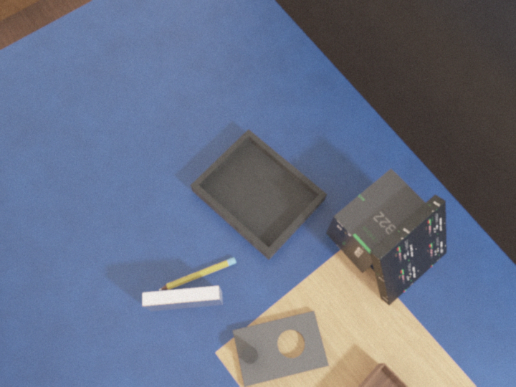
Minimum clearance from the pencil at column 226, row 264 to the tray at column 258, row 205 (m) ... 0.032 metres
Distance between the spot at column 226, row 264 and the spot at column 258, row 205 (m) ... 0.102 metres
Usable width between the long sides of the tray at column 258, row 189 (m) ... 0.110 metres
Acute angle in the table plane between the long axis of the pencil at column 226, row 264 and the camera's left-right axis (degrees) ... 22 deg
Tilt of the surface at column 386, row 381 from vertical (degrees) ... 90 deg
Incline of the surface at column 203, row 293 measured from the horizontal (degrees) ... 0 deg
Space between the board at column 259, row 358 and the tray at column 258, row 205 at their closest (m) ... 0.086 metres
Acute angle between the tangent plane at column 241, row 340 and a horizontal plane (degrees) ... 0 deg
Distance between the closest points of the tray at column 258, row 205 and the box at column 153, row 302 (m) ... 0.080 metres
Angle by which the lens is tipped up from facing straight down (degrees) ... 20 deg
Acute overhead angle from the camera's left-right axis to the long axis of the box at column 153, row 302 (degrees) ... 5 deg
